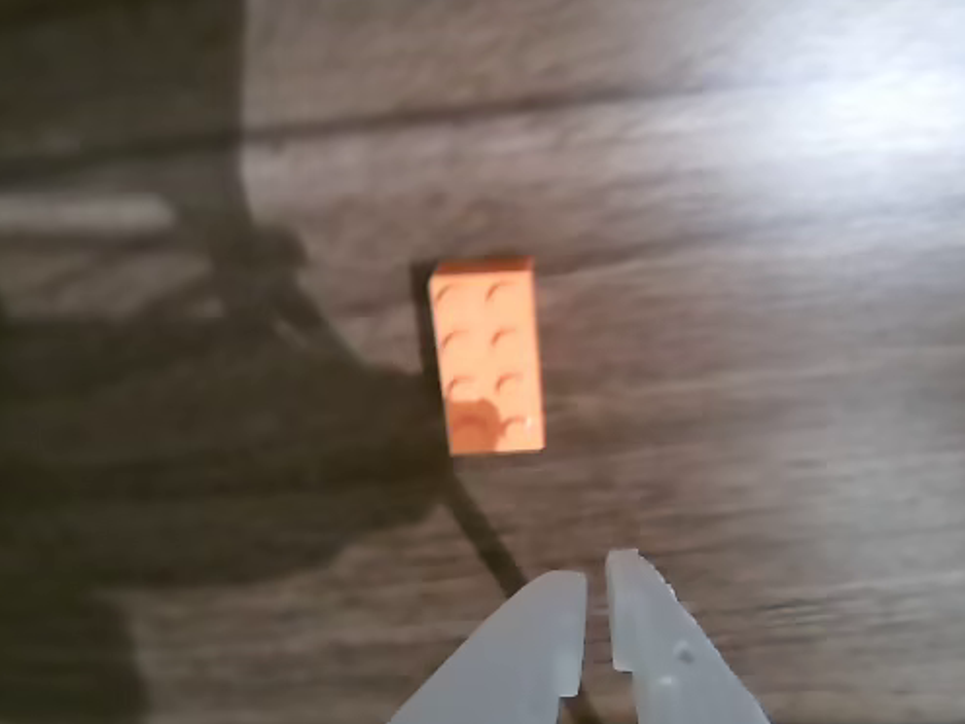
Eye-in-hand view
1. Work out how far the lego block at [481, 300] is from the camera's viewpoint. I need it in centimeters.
10.6 cm.
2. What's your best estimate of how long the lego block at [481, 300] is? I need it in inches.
1.3 in.
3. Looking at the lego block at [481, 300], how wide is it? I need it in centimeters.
1.6 cm.
